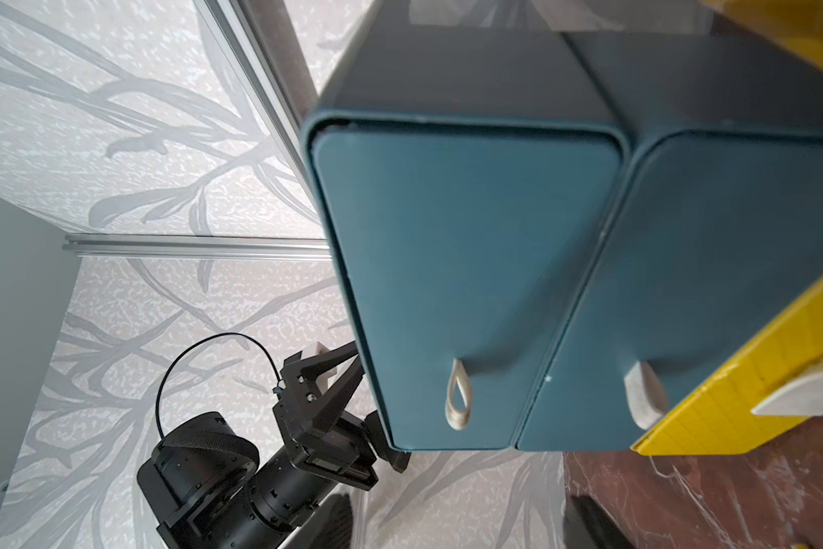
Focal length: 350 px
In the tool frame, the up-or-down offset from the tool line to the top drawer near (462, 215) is 0.069m up.
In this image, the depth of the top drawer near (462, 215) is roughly 0.086m.
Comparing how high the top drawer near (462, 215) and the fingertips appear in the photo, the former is higher.
